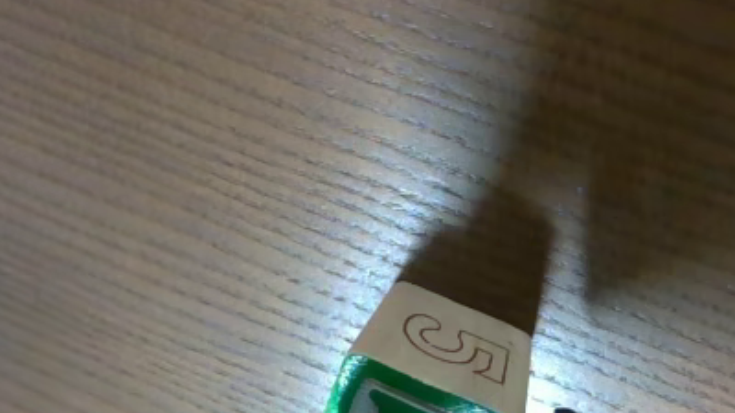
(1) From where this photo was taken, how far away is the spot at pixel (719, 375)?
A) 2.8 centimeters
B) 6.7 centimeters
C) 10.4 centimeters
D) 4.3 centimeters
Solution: C)
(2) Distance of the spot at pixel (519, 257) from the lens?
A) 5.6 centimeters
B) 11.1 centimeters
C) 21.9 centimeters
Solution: B)
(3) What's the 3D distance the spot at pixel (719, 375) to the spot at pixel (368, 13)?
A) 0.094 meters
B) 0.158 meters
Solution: A)
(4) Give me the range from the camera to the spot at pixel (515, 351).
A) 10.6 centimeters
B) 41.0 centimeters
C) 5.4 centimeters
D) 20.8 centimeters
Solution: A)
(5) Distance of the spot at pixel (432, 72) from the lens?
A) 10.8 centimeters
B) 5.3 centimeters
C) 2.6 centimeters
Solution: A)
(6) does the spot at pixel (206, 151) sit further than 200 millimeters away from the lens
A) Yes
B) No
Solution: B)
